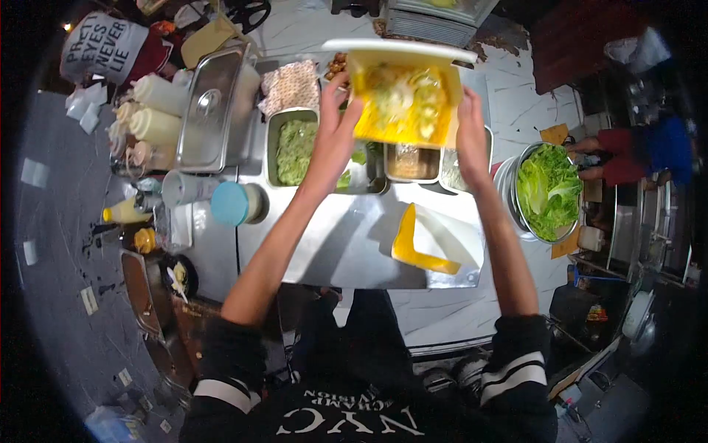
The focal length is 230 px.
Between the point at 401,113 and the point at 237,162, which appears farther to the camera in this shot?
the point at 237,162

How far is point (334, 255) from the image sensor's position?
0.571 meters

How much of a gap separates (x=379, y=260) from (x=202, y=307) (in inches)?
23.43

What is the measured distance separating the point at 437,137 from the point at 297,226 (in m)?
0.254

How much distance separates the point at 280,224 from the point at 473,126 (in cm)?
29.2

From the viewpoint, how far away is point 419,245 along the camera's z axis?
40.1 centimetres

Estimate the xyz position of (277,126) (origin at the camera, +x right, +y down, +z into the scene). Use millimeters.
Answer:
(-201, -213, 491)

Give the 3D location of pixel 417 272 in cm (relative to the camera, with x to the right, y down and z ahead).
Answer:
(15.8, 16.0, 60.4)

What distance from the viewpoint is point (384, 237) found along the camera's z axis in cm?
57.0

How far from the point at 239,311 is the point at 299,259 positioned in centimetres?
34.7

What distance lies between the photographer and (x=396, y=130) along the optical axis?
12.71 inches

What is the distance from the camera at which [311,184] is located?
0.256 m

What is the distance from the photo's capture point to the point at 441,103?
0.312 meters

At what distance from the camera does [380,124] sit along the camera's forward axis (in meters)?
0.318

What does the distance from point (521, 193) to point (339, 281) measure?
53.7 centimetres

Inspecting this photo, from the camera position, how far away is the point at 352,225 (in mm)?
564

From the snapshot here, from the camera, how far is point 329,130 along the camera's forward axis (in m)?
0.251

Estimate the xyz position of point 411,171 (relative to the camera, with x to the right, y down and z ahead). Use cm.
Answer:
(12.6, -11.0, 55.0)

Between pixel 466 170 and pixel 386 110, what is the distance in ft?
0.474
